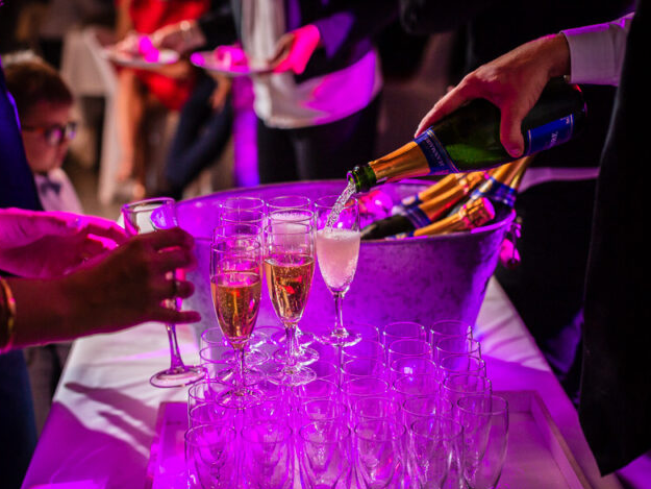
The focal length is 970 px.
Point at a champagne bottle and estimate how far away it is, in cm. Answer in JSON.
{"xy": [477, 139], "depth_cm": 121.1}
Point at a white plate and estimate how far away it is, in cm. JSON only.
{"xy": [229, 68], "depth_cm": 219.5}
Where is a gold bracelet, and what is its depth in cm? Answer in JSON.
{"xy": [5, 312], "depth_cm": 94.3}
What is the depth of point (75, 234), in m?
1.240
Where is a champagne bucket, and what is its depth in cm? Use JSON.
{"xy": [378, 271], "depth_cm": 126.1}
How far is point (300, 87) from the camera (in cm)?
215.5
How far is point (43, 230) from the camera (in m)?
1.226
